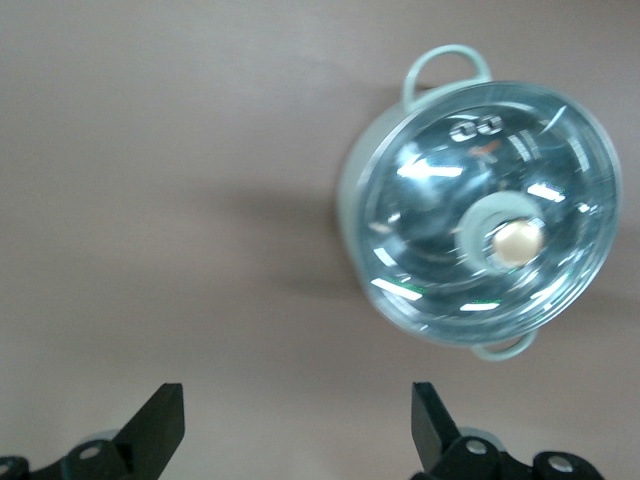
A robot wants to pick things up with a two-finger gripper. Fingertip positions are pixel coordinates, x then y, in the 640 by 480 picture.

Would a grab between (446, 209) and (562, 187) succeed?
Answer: No

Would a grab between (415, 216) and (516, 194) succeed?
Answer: No

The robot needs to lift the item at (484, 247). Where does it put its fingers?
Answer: [[448, 257], [549, 201]]

